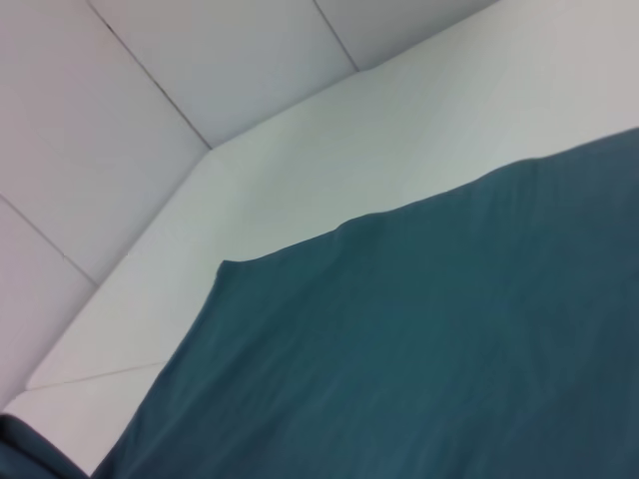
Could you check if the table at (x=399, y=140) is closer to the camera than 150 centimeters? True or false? True
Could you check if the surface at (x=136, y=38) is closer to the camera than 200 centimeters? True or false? True
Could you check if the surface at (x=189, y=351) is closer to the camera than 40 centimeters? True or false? False
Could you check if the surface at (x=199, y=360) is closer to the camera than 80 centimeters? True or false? True
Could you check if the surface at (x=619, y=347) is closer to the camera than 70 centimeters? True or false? True
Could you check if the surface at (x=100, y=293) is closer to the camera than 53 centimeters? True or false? False
